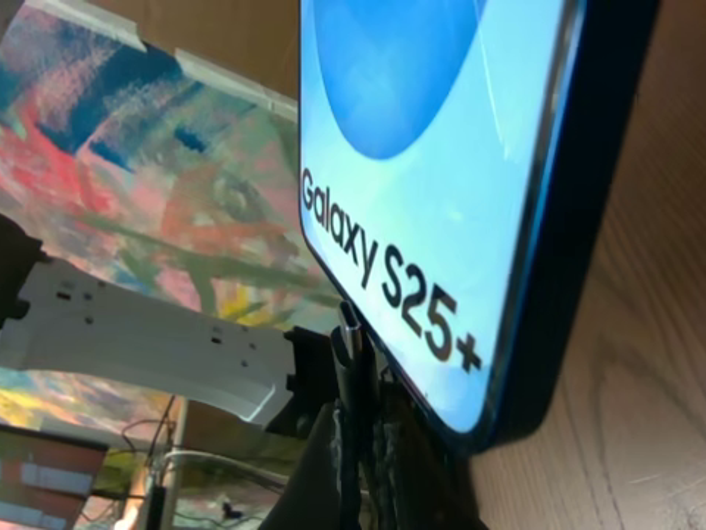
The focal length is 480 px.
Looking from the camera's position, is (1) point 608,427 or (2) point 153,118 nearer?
(1) point 608,427

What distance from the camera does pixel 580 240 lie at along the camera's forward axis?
0.043 metres

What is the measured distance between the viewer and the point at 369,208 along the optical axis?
0.077 metres

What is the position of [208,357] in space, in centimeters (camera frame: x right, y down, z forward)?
(-10.7, 6.8, 35.2)

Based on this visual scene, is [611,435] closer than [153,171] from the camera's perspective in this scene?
Yes

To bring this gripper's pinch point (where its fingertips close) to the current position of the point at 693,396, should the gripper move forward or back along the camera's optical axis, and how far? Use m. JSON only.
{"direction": "forward", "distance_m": 0.180}

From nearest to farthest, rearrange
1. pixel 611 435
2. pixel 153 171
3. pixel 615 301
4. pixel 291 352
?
1. pixel 611 435
2. pixel 615 301
3. pixel 291 352
4. pixel 153 171

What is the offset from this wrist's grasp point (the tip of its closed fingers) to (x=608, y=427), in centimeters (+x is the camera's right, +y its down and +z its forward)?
(16.9, 7.3, 21.9)

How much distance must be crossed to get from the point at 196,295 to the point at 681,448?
1.093m

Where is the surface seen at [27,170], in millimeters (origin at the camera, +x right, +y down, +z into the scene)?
(-624, -182, 902)

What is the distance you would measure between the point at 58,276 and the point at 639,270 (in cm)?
39.3

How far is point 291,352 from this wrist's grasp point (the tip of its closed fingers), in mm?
308

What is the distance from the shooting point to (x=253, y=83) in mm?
802

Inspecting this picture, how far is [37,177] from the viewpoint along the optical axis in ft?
2.998

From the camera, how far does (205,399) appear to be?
0.357 meters

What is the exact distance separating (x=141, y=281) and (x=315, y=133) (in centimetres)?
116.3

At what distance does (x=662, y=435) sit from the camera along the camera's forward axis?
284 mm

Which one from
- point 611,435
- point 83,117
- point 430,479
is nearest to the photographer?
point 430,479

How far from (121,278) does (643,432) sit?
1118mm

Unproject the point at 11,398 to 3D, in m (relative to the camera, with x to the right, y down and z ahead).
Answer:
(-1.109, 0.432, 1.530)

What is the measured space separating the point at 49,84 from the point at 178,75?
21.6cm

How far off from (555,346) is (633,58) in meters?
0.026

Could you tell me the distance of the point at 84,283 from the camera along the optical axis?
1.062ft

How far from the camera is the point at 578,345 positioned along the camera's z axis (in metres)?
0.351

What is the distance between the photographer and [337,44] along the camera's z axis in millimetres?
85

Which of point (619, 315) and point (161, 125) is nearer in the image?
point (619, 315)

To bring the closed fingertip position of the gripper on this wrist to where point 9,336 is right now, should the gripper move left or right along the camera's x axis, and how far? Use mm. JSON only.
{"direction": "left", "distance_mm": 205}
